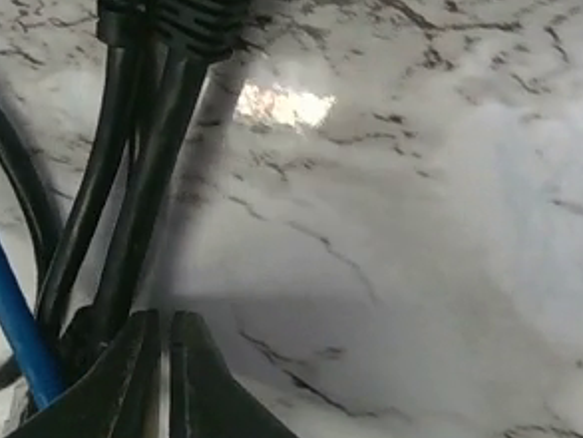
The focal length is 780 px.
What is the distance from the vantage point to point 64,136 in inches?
5.57

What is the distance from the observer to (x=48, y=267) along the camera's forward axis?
0.491 feet

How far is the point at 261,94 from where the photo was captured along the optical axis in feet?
0.41

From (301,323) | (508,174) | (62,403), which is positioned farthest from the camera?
(301,323)

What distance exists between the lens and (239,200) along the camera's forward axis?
0.443 feet

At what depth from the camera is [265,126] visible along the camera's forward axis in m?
0.13

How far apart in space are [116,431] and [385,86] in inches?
2.52

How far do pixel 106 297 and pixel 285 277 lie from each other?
0.105 ft

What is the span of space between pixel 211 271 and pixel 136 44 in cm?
4.5

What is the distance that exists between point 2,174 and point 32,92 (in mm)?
20

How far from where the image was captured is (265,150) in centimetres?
13.0

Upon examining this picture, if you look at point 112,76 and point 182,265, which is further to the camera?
point 182,265

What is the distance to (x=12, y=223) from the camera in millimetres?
154

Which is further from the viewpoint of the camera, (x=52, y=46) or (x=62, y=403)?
(x=52, y=46)

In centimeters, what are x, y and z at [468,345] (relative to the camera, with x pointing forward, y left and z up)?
(13.2, -2.9, -2.1)

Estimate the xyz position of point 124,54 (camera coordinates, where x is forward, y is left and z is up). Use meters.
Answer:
(0.119, 0.026, 0.025)

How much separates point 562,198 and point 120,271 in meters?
0.07

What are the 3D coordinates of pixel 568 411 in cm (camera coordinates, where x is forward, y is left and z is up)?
(13.1, -4.4, -3.1)

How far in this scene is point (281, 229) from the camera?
0.14 m

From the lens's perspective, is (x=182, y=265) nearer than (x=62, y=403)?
No

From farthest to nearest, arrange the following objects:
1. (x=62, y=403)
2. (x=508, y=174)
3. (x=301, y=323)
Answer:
(x=301, y=323) → (x=508, y=174) → (x=62, y=403)

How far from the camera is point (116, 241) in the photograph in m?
0.13

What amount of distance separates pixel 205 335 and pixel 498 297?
0.05 meters
